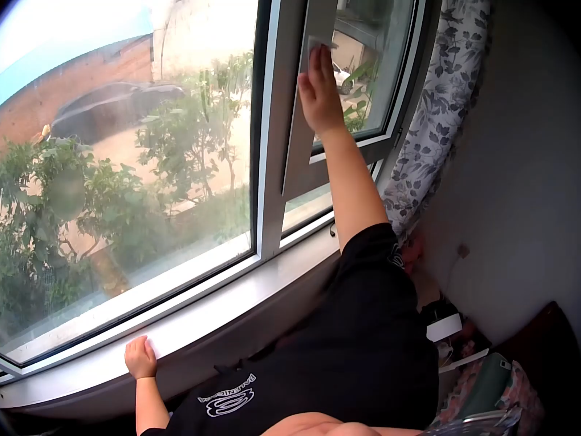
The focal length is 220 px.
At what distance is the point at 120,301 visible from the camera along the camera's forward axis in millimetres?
515

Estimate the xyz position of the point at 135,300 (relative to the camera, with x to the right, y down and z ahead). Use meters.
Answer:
(-0.462, 0.250, 0.515)

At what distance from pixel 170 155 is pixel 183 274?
1.17 metres

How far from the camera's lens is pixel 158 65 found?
176.93 inches

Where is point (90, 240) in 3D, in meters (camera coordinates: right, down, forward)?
(-1.688, 0.193, 1.307)

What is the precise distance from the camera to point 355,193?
0.34 metres

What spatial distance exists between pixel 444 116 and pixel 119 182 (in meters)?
1.74

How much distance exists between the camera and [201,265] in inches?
25.83

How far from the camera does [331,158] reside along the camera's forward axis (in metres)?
0.36

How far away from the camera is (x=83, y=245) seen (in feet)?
4.25

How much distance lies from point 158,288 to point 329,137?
606mm

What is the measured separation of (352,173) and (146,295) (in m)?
0.63

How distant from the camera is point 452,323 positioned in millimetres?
664

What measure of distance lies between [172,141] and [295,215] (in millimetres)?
1202

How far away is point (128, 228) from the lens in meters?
1.09

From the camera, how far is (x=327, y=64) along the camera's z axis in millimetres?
326

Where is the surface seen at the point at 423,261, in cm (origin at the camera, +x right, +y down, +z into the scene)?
(92.5, 29.7, 132.4)
